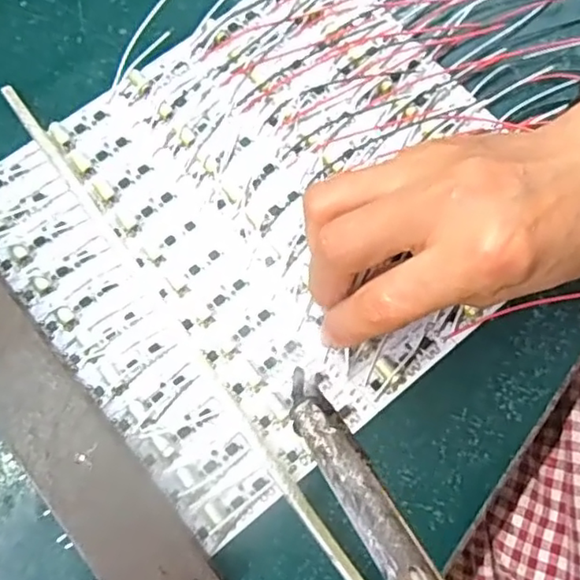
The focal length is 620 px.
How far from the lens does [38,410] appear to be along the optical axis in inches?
9.46

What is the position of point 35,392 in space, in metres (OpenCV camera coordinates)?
(-0.100, 0.040, 0.242)

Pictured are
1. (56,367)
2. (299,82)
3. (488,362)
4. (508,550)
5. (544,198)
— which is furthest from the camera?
(508,550)

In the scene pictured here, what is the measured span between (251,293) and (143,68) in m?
0.126

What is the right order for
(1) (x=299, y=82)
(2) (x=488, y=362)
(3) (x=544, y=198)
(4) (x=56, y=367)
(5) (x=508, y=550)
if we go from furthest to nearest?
(5) (x=508, y=550) > (1) (x=299, y=82) > (2) (x=488, y=362) > (4) (x=56, y=367) > (3) (x=544, y=198)

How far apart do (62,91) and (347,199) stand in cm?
16.6

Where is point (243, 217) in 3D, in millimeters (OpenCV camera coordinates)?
(-21, -33, 285)

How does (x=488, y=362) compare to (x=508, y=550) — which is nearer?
(x=488, y=362)

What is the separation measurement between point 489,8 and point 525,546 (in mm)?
286

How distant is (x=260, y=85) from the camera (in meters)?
0.300

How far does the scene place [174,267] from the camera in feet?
0.906

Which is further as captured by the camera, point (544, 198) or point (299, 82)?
point (299, 82)

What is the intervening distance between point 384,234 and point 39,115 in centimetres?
18.7

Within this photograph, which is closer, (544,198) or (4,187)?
(544,198)

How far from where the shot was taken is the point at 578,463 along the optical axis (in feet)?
1.089

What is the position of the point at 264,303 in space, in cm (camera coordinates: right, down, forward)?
(-1.1, 0.6, 27.4)

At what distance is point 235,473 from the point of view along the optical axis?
0.253 metres

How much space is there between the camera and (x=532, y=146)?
22.8cm

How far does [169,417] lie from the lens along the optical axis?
10.09 inches

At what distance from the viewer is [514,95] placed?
31.3 centimetres

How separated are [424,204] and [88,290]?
0.150 m

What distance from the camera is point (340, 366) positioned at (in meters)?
0.268

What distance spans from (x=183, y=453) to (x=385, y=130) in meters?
0.173
